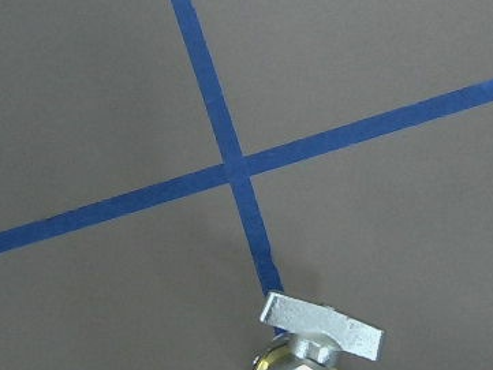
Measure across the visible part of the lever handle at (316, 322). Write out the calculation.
Physical size ≈ 4.8 cm
Edge pixels: (265, 304), (380, 344)
Size in the image = √((380 − 265)² + (344 − 304)²) = 122 px
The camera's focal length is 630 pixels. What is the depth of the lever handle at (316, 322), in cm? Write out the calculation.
Depth = focal length × physical size / size in the image = 630 × 4.8 / 122 = 24.8 cm
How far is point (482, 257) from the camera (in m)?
0.298
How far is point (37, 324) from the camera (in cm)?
31.4
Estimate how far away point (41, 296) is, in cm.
31.4
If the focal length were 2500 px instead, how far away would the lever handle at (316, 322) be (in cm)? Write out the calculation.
Depth = focal length × physical size / size in the image = 2500 × 4.8 / 122 = 98.4 cm
